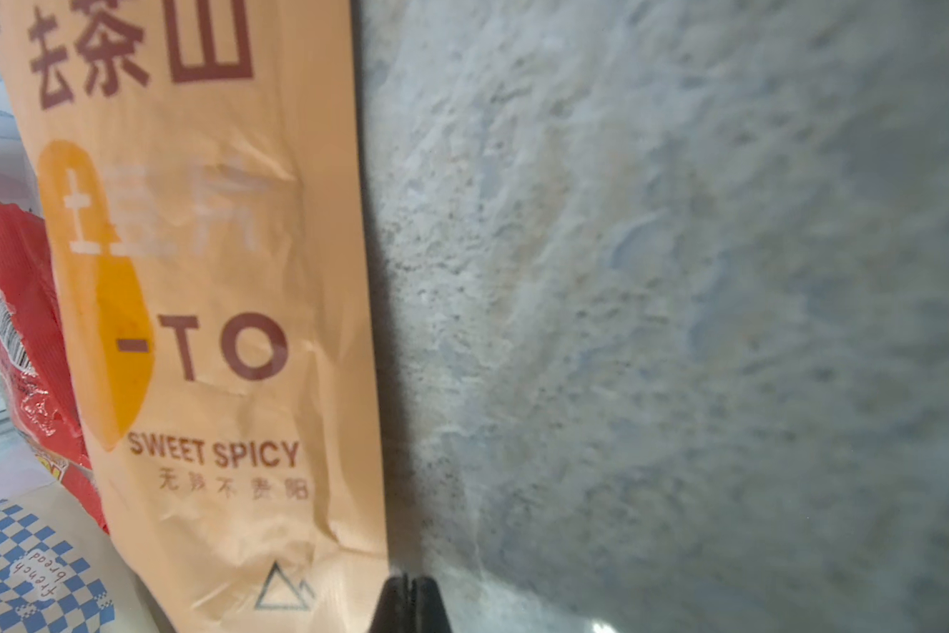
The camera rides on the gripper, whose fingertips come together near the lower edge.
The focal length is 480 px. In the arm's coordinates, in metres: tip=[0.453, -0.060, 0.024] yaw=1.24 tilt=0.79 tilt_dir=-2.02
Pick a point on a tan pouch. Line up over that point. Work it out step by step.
Tan pouch: pixel (170, 16)
Spot straight below the gripper: (452, 574)
Offset right in the picture ≈ -0.035 m
Offset up in the picture ≈ 0.097 m
Picture right, in the arm's axes = (cos(yaw), sin(yaw)) = (cos(1.24), sin(1.24)) = (0.325, 0.946)
Picture up, in the arm's axes = (-sin(yaw), cos(yaw)) = (-0.946, 0.325)
Move = offset right * picture right + offset up * picture up = -0.035 * (0.325, 0.946) + 0.097 * (-0.946, 0.325) = (-0.103, -0.002) m
New position = tip + move = (0.453, -0.060) + (-0.103, -0.002) = (0.350, -0.062) m
Distance to move = sqrt((-0.103)^2 + (-0.002)^2) = 0.103 m
Already lined up (within 0.02 m)? 0.103 >= 0.02, so no
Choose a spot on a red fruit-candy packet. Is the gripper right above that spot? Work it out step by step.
Red fruit-candy packet: pixel (13, 300)
Spot straight below the gripper: (452, 574)
Offset right in the picture ≈ -0.254 m
Offset up in the picture ≈ 0.007 m
Picture right, in the arm's axes = (cos(yaw), sin(yaw)) = (cos(1.24), sin(1.24)) = (0.325, 0.946)
Picture up, in the arm's axes = (-sin(yaw), cos(yaw)) = (-0.946, 0.325)
Move = offset right * picture right + offset up * picture up = -0.254 * (0.325, 0.946) + 0.007 * (-0.946, 0.325) = (-0.089, -0.238) m
New position = tip + move = (0.453, -0.060) + (-0.089, -0.238) = (0.364, -0.298) m
Distance to move = sqrt((-0.089)^2 + (-0.238)^2) = 0.254 m
Lined up (within 0.02 m)? 0.254 >= 0.02, so no
